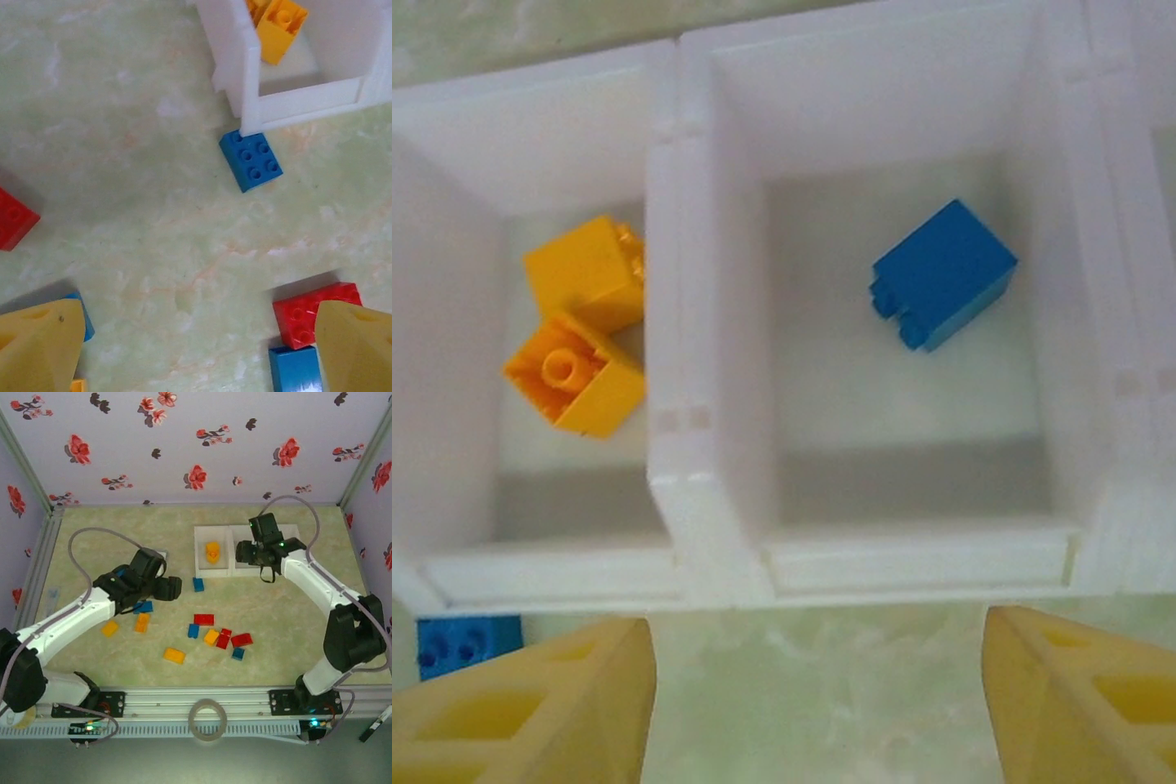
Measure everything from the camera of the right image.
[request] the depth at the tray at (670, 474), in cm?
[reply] 17.5 cm
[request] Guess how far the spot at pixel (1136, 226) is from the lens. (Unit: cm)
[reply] 16.2 cm
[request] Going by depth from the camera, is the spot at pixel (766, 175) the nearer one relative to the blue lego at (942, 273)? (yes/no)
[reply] no
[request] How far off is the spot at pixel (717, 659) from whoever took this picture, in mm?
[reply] 240 mm
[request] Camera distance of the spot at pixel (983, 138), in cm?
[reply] 24.1 cm
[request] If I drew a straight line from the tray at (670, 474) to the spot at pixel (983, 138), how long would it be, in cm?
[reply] 17.4 cm
